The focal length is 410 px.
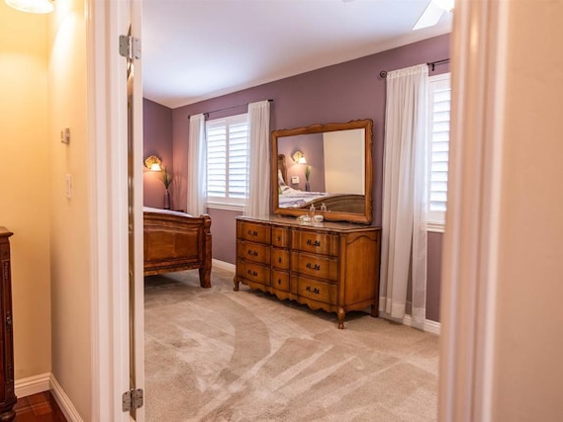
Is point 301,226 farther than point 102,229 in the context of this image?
Yes

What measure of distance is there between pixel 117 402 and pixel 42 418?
2.47ft

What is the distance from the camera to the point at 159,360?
2.88m

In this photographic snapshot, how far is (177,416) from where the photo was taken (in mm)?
2174

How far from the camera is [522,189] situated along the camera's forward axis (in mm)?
615

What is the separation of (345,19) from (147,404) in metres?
3.18

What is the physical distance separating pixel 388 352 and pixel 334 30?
2760 millimetres

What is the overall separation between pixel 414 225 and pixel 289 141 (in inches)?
76.7

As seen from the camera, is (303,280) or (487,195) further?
(303,280)

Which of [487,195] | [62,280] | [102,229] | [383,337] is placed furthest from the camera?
[383,337]

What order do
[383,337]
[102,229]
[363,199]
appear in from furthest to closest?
[363,199]
[383,337]
[102,229]

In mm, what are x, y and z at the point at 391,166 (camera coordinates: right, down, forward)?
(1015, -411, 3739)

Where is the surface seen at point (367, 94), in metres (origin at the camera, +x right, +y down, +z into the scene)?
(0.85, -1.15, 4.00)

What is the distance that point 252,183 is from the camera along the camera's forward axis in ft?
17.9

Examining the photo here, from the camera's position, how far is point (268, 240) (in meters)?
4.36

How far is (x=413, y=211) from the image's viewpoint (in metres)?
3.59

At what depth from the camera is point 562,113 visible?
57 centimetres

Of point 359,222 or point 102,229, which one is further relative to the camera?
point 359,222

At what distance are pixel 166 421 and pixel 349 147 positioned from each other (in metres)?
2.96

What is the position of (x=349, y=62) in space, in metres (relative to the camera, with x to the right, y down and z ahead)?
(0.70, -1.52, 4.16)

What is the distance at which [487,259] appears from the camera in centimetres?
65

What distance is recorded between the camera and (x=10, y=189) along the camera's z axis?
2274 mm

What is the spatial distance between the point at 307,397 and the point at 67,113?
6.55 feet
